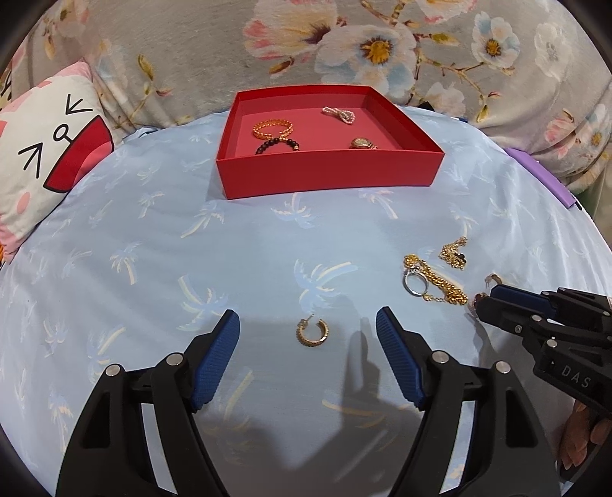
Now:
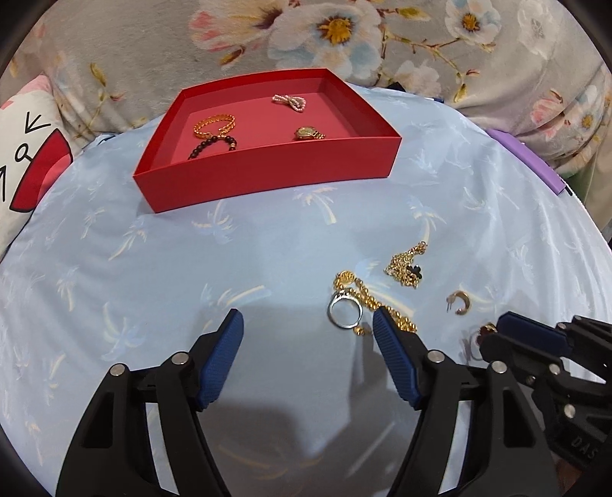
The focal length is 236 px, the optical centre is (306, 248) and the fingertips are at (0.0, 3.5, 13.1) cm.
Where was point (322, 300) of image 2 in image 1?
[397, 275]
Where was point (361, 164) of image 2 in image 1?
[409, 173]
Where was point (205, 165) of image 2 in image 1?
[274, 161]
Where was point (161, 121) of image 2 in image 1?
[228, 117]
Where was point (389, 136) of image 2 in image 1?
[434, 151]
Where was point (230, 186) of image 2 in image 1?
[297, 182]
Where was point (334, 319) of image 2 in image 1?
[409, 288]
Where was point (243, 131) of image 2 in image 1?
[302, 136]
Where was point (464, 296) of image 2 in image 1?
[497, 278]
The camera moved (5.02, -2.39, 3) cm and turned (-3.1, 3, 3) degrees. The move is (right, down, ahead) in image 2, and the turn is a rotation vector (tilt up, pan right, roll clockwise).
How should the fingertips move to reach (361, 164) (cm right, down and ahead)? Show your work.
Same point in image 1: (409, 173)
Lens distortion: too large to triangulate
Depth ≈ 20.3 cm
Right of the camera ≈ 5.1 cm
Down from the camera ≈ -7.7 cm
Offset = (right, down, depth) − fingertips = (5.1, -7.7, 20.3) − (0.0, 3.5, 13.1) = (5.1, -11.2, 7.2) cm
If I closed now, would that point be between the fingertips? no
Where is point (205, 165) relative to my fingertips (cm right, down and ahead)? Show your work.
Same point in image 1: (274, 161)
Lens distortion: too large to triangulate
Depth ≈ 16.6 cm
Right of the camera ≈ -8.0 cm
Down from the camera ≈ -6.6 cm
Offset = (right, down, depth) − fingertips = (-8.0, -6.6, 16.6) − (0.0, 3.5, 13.1) = (-8.0, -10.1, 3.5) cm
If I closed now, would that point be between the fingertips? no
